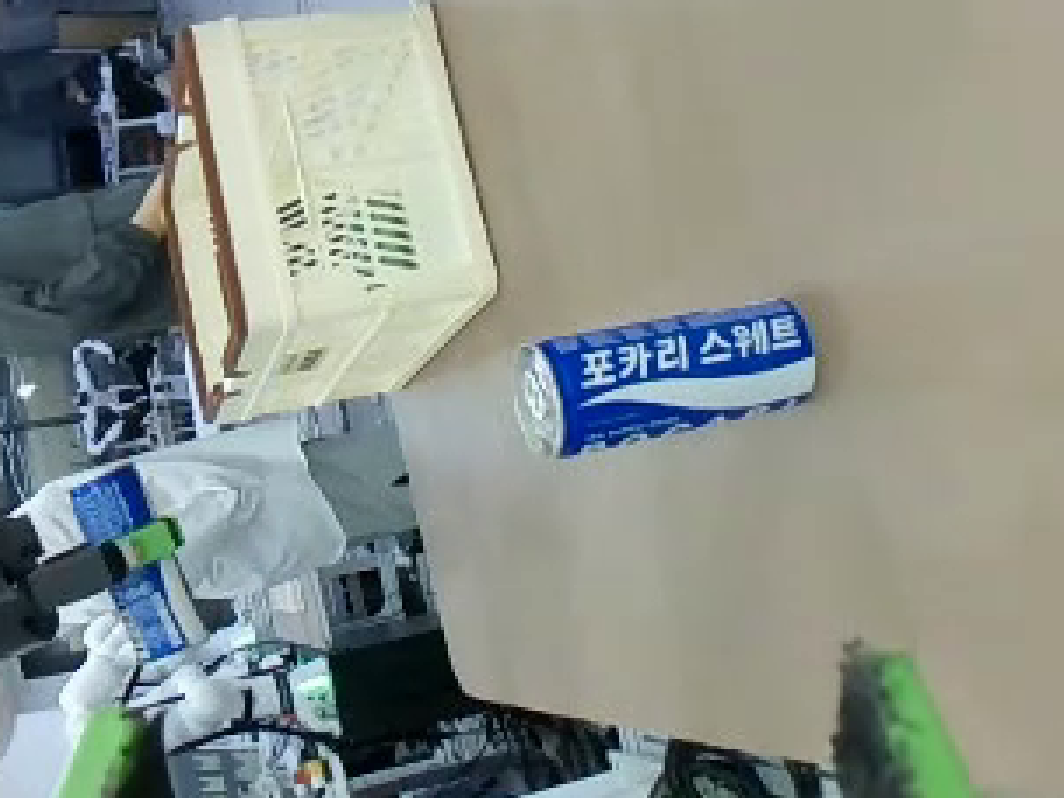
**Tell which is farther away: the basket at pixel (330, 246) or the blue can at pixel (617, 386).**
the basket

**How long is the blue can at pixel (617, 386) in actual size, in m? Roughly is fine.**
0.14 meters

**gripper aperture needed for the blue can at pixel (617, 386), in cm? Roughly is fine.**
5 centimeters

